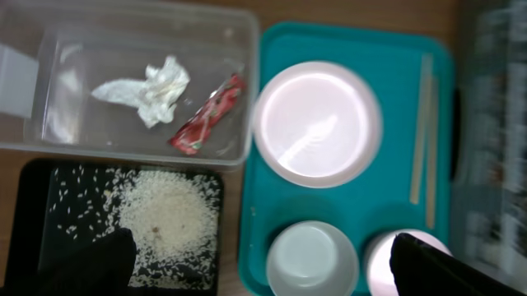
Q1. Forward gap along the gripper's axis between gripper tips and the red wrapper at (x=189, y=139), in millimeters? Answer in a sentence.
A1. The red wrapper at (x=189, y=139) lies ahead of the gripper tips, along the gripper axis, by 276 mm.

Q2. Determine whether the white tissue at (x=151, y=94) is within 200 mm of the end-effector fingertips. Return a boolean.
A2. false

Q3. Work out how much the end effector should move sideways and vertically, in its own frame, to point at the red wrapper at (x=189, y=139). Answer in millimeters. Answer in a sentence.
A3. To line the gripper up with the red wrapper at (x=189, y=139) in its own frame, it should move 106 mm to the left and 83 mm down.

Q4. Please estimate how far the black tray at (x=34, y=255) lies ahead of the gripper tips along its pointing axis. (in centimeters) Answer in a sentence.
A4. The axial distance from the jaws to the black tray at (x=34, y=255) is 19.6 cm.

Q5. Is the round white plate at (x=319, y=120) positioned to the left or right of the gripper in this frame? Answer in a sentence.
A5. Relative to my fingers, the round white plate at (x=319, y=120) is on my right.

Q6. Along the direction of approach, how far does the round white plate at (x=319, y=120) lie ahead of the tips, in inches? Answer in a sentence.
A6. Looking down the gripper's axis, the fingertips are behind the round white plate at (x=319, y=120) by 12.4 in.

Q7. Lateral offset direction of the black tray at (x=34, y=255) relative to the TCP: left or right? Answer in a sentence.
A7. In this image, the black tray at (x=34, y=255) sits on the gripper's left.

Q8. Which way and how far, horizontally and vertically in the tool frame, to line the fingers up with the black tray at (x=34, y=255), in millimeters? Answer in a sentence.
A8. To center the black tray at (x=34, y=255) on the tool axis, the gripper moves 322 mm to the left and 225 mm down.

